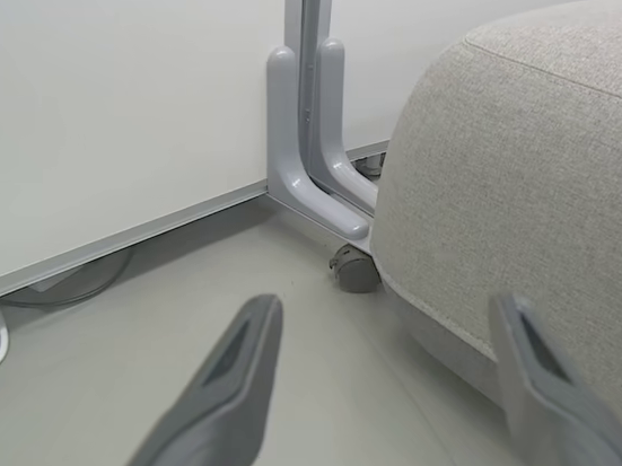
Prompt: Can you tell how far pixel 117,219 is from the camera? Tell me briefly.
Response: 61.0 cm, roughly.

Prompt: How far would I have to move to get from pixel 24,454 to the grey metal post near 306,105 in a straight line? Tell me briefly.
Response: Roughly 48.7 cm.

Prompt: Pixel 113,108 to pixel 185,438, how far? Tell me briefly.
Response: Approximately 52.4 cm.

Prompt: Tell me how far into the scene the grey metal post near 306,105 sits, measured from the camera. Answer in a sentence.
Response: It's about 73.1 cm away.

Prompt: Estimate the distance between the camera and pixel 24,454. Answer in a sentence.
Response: Its depth is about 49.0 cm.

